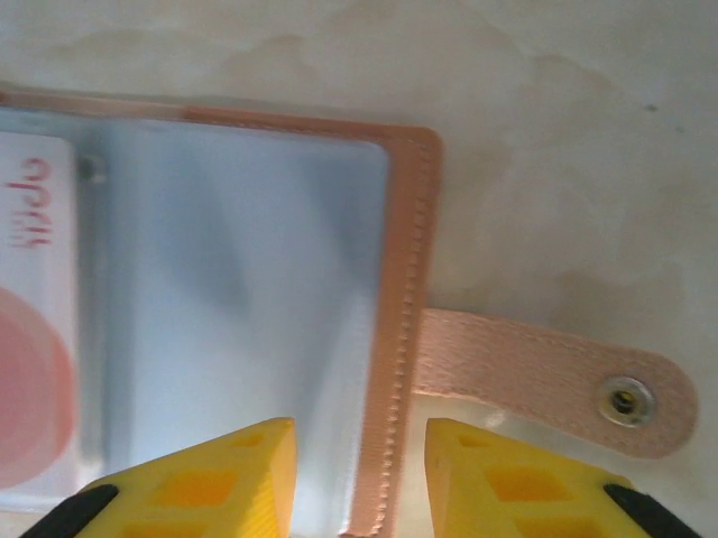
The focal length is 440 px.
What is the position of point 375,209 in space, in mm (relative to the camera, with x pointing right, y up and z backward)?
(4, 14, -98)

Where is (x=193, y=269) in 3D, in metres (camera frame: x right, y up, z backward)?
(-0.037, 0.001, -0.099)

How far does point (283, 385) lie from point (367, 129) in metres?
0.062

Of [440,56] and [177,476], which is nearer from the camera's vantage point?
[177,476]

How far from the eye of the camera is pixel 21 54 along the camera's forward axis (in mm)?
101

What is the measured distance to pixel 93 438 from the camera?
0.349 feet

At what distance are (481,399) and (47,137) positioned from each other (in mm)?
115

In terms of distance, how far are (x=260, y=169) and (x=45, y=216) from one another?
4.9 centimetres

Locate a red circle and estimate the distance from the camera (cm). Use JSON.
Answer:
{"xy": [34, 336], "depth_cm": 10.1}

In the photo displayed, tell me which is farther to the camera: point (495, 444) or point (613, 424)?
point (613, 424)

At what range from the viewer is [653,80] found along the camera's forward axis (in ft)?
0.318

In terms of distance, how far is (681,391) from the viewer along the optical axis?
0.100 meters

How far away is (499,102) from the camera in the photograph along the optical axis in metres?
0.099

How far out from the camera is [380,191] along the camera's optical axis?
97 mm

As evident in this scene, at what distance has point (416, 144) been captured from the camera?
9.7cm

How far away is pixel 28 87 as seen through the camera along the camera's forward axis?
0.102 m

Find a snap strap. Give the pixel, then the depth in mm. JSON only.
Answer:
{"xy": [539, 376], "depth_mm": 104}

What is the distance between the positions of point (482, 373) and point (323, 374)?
3.8 cm
